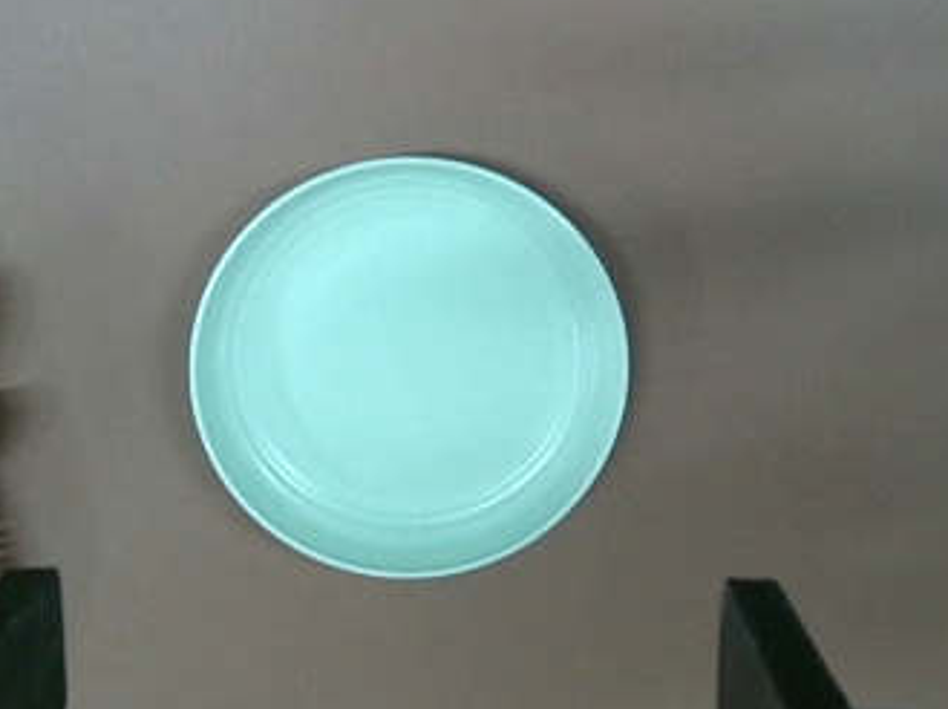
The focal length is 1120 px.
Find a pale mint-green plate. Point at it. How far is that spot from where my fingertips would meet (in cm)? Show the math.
Where the fingertips would meet: at (394, 642), depth ≈ 16.4 cm
Pale mint-green plate: at (407, 335), depth ≈ 52.4 cm
Forward = object depth − fingertip depth = 52.4 − 16.4 = 36.0 cm
Right of the fingertips ≈ -1.6 cm
Down from the fingertips ≈ -0.8 cm
Straight-line distance = √(forward² + right² + down²) = √(36.0² + (-1.6)² + (-0.8)²) = 36.0 cm
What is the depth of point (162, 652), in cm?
54.8
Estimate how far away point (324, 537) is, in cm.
53.0
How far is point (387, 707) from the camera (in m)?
0.56
